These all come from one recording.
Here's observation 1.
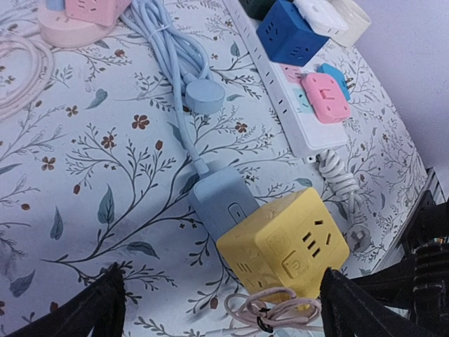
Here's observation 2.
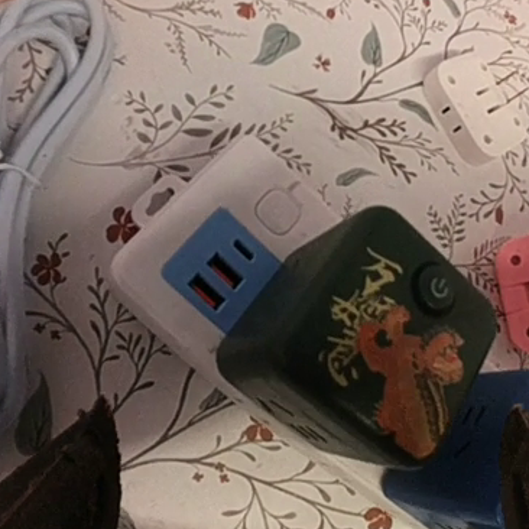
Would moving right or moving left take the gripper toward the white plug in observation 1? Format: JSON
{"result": "right"}

